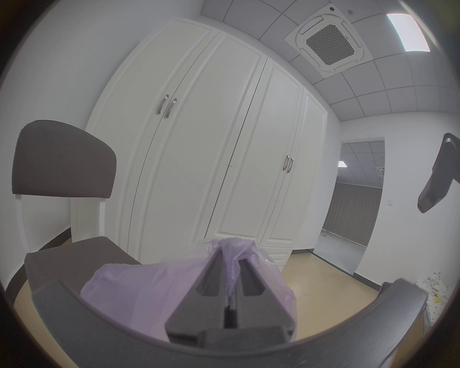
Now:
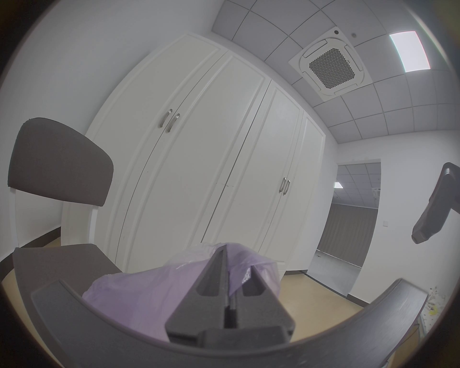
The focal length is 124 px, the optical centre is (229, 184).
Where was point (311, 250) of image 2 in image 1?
[317, 229]
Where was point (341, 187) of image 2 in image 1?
[345, 166]
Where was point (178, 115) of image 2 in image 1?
[175, 100]
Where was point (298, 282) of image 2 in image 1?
[305, 261]
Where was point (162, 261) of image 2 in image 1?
[173, 245]
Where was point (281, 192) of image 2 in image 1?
[285, 171]
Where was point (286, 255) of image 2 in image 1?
[292, 233]
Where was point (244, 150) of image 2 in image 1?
[245, 130]
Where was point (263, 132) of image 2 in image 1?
[263, 110]
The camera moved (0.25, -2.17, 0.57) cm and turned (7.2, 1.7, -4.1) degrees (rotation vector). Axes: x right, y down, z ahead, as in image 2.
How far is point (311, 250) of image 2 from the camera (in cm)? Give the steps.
Match in image 1: (317, 229)
Lens distortion: too large to triangulate
Depth ≈ 188.3 cm
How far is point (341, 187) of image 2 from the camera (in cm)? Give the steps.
Match in image 1: (345, 166)
Lens distortion: too large to triangulate
Depth ≈ 372.9 cm
